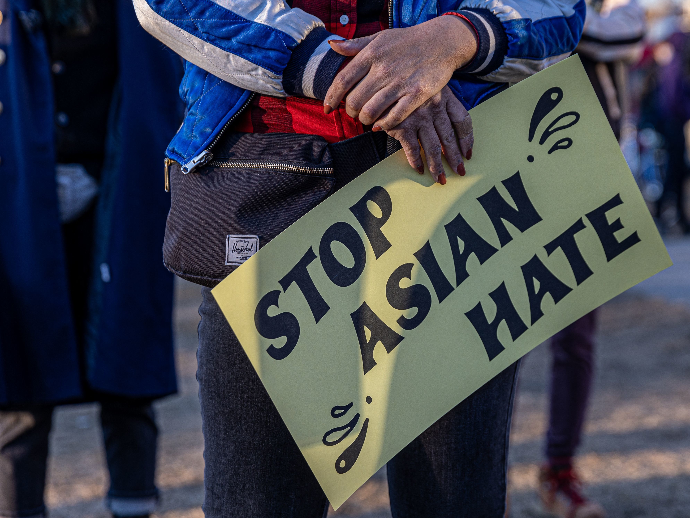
Report the depth value at the black belt bag. [m] Round it. Tell me briefly. 1.1 meters from the camera.
From where the camera sits, does the maroon pants lie nearer than the yellow-green protest sign? No.
So how far away from us is the striped knit cuff at pixel <312, 66> in this picture, in m? Round it. Tell me briefly. Its depth is about 1.0 meters.
The maroon pants at pixel <570, 385> and the striped knit cuff at pixel <312, 66>: distance, in m? Round it. Tell me briefly. That's roughly 1.1 meters.
Camera distance of pixel <674, 409>, in m? Round it. Tell me briefly. Roughly 2.6 meters.
Farther one, pixel <638, 423> or pixel <309, 429>? Tell me briefly. Pixel <638, 423> is further.
What's the camera's distance to pixel <83, 56>, in m? Round it. Tell me briefly. Around 1.7 meters.
How far from pixel <674, 409> is the yellow-green protest sign at pixel <440, 274>, in m? Round it. Tell me briefly. Estimated: 1.7 meters.
